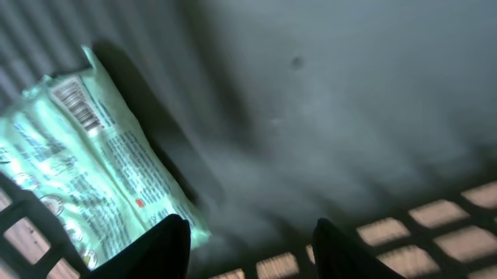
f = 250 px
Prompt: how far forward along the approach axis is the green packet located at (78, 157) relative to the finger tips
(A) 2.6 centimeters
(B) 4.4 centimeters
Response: B

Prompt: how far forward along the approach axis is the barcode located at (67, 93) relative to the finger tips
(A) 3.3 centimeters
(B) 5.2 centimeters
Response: B

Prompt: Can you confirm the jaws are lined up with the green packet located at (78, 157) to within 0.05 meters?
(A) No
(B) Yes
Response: A

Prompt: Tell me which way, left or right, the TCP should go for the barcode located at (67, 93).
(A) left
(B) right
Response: A

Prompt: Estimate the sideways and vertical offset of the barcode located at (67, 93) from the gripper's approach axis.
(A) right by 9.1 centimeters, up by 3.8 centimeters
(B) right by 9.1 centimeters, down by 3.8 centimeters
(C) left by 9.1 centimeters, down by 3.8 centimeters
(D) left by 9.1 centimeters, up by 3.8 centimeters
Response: D

